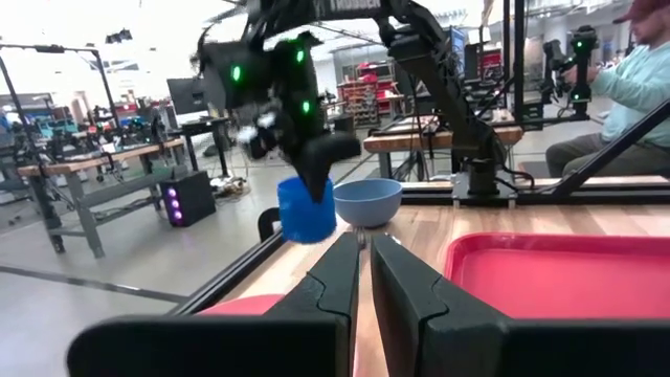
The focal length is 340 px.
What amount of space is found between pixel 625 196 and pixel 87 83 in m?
4.993

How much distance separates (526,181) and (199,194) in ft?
11.341

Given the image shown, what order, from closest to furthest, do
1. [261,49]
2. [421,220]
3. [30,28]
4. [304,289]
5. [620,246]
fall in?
[304,289] < [261,49] < [620,246] < [421,220] < [30,28]

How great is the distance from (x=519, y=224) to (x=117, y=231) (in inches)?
159.50

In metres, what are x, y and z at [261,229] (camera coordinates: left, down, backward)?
(0.168, 0.085, -0.749)

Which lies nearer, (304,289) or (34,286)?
(304,289)

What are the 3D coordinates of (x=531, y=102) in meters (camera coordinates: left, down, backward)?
(-1.142, -0.527, -1.982)

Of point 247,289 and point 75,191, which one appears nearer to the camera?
point 247,289

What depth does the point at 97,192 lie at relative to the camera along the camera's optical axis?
10.177ft

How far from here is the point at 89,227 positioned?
3.024 m

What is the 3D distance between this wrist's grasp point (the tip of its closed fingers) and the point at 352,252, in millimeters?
22

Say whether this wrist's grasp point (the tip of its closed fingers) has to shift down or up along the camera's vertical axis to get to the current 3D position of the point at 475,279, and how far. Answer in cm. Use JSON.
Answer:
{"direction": "down", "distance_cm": 10.1}

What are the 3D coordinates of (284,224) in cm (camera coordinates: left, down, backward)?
(8.3, 5.1, -52.7)

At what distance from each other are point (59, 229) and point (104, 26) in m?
3.005

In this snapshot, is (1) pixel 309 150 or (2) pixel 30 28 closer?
(1) pixel 309 150

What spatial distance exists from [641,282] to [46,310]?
3.087 m

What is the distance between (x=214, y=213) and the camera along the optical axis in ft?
12.671

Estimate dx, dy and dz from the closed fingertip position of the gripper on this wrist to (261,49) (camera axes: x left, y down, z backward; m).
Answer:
(0.097, -0.180, -0.274)

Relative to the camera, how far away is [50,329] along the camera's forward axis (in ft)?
6.742

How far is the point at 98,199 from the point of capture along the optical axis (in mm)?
3104

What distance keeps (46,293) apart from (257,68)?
10.187 feet

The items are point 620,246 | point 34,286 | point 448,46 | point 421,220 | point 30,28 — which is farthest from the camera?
point 30,28

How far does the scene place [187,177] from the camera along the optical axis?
3526 millimetres

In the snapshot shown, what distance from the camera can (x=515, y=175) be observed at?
78.5cm

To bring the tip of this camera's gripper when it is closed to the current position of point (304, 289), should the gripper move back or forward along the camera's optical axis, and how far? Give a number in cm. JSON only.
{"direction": "back", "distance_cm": 4.1}

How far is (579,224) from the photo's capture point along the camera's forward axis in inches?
23.04

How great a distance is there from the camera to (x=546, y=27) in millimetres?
4080
